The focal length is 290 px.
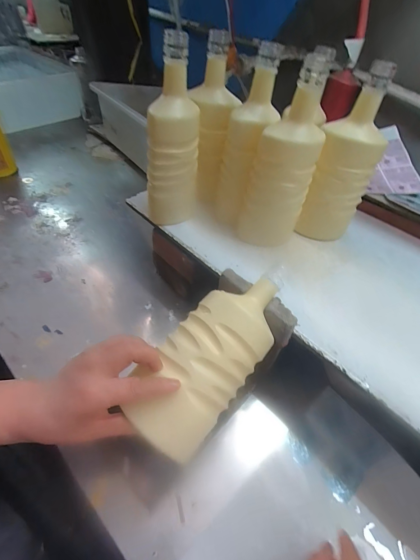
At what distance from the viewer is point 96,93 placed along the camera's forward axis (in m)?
0.750

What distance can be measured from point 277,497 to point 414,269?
41.1 centimetres

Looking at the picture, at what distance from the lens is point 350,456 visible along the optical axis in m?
0.375

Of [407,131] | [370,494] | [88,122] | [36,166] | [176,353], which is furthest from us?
[88,122]

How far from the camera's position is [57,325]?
1.568ft

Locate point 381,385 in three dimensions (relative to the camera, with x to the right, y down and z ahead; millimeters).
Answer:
(201, 124, 335)

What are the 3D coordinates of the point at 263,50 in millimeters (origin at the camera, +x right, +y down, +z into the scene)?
(71, -307, 383)

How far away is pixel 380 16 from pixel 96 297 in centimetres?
89.4

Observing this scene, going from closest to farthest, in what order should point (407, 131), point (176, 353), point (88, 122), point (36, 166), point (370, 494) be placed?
point (176, 353), point (370, 494), point (407, 131), point (36, 166), point (88, 122)

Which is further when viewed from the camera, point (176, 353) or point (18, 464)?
point (18, 464)

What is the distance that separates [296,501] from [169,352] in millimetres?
246

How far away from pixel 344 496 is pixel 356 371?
6.30 inches

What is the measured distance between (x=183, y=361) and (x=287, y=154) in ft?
0.995

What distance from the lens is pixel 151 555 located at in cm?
31.6

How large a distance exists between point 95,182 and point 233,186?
1.617ft

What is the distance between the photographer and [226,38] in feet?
1.430

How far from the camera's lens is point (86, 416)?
0.890 feet

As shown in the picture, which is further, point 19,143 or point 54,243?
point 19,143

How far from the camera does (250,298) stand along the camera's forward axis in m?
0.362

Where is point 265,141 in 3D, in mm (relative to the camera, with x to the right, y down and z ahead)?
(76, -190, 391)

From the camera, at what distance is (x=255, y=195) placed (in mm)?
440

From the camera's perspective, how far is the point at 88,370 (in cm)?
28.0

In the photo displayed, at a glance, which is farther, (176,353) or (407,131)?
(407,131)
